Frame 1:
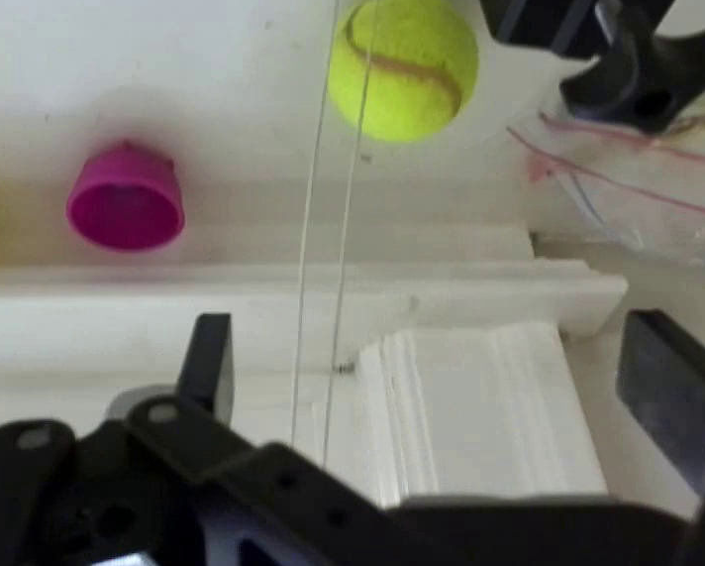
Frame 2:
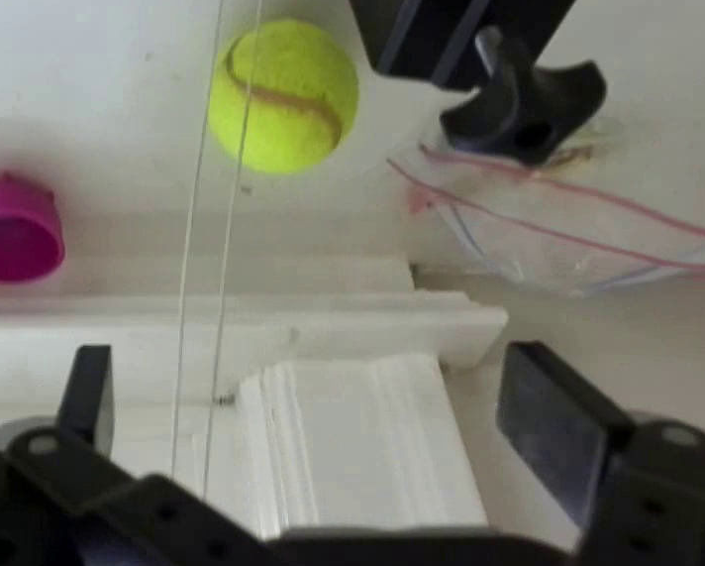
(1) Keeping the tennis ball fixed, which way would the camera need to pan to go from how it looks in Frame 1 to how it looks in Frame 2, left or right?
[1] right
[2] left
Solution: 1
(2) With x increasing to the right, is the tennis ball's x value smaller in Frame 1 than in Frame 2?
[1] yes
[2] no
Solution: 2
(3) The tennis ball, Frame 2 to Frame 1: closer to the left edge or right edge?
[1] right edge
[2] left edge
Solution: 1
